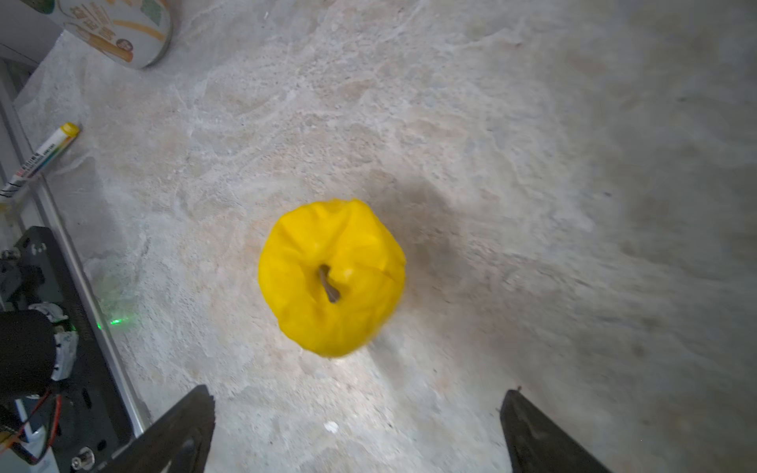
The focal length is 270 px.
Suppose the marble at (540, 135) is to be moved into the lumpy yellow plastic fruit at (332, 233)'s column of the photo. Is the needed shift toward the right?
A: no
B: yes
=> A: no
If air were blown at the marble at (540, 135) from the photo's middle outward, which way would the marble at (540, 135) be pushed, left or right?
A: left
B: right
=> B: right
